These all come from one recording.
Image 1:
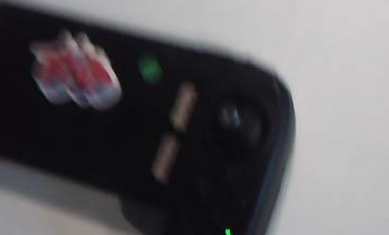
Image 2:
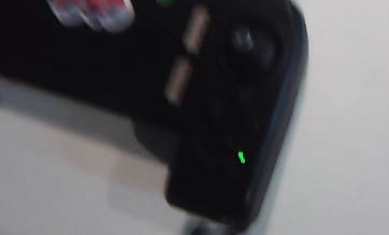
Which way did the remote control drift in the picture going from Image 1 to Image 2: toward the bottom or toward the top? Toward the top.
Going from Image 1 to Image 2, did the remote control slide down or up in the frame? Up.
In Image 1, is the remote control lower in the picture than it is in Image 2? Yes.
